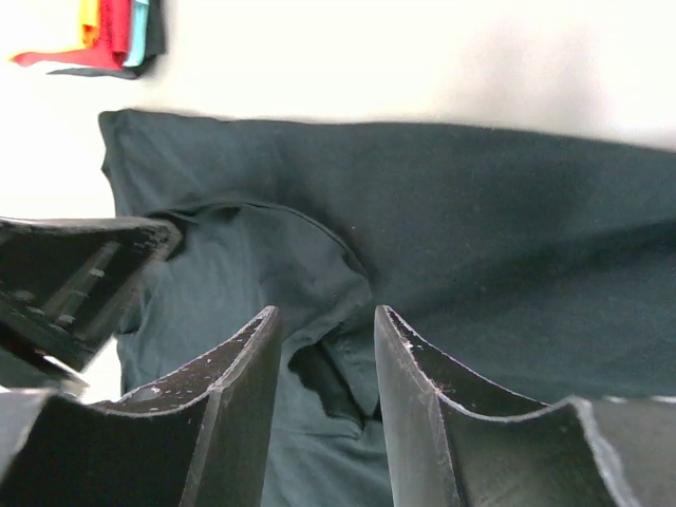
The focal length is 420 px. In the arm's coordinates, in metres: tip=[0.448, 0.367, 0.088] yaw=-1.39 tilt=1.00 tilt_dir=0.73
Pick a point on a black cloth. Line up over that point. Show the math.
Black cloth: at (522, 247)
Where the gripper would land: (404, 294)
Gap right in the image ≈ 0.052 m
Gap up in the image ≈ 0.024 m
Image right, in the arm's axes = (cos(yaw), sin(yaw)) = (cos(-1.39), sin(-1.39)) = (0.180, -0.984)
Image up, in the arm's axes = (-sin(yaw), cos(yaw)) = (0.984, 0.180)
Move = gap right × image right + gap up × image up = 0.052 × (0.180, -0.984) + 0.024 × (0.984, 0.180) = (0.033, -0.047) m
Target = tip + move = (0.448, 0.367) + (0.033, -0.047) = (0.481, 0.320) m
Length of the move = √(0.033² + (-0.047)²) = 0.057 m
Lined up already (within 0.02 m)? 0.057 ≥ 0.02, so no
